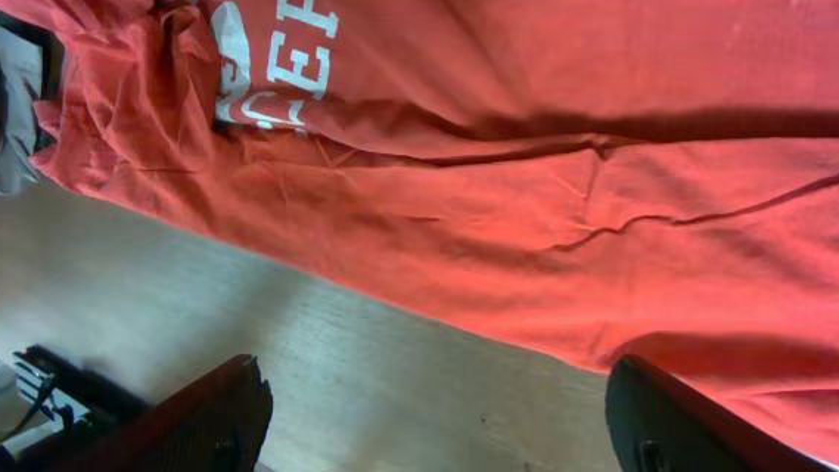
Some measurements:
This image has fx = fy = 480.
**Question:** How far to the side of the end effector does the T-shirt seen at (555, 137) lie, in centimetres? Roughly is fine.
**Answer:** right: 6

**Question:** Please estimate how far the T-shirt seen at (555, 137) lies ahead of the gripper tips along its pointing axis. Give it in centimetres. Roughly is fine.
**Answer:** 17

